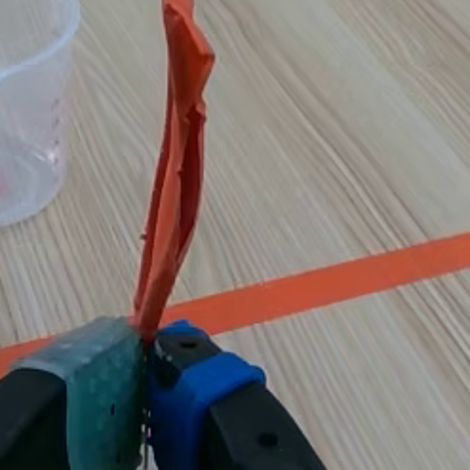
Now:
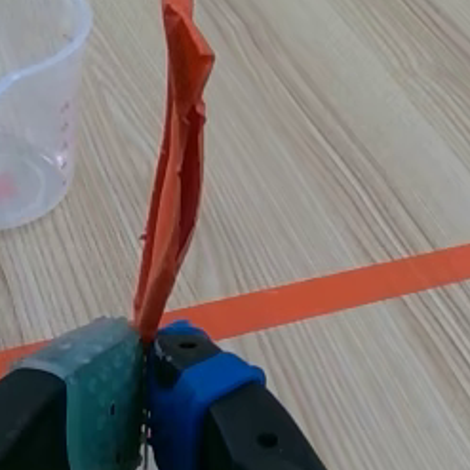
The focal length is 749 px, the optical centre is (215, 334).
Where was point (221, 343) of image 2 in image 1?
[219, 340]
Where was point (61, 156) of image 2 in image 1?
[53, 154]
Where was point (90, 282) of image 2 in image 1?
[84, 279]
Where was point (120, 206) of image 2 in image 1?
[114, 202]
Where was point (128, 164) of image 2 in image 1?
[121, 160]
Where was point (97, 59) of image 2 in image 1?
[89, 56]
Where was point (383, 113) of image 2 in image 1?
[376, 104]
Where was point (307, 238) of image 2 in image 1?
[301, 231]
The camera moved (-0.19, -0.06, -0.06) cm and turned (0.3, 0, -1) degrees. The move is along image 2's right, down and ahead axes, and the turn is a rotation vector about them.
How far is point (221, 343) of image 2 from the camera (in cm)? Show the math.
Match in image 1: (219, 340)
Lens distortion: small
Corrected for the turn = (219, 340) rotated by (-0.3, 0, 1) degrees = (219, 344)
Shift in x = 219 − 221 = -2 px, too small to triangulate
Estimated depth ≈ 30.9 cm
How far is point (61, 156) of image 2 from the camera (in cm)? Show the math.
Match in image 1: (53, 154)
Lens distortion: small
Corrected for the turn = (53, 154) rotated by (-0.3, 0, 1) degrees = (56, 155)
Shift in x = 56 − 61 = -5 px, too small to triangulate
Estimated depth ≈ 31.2 cm
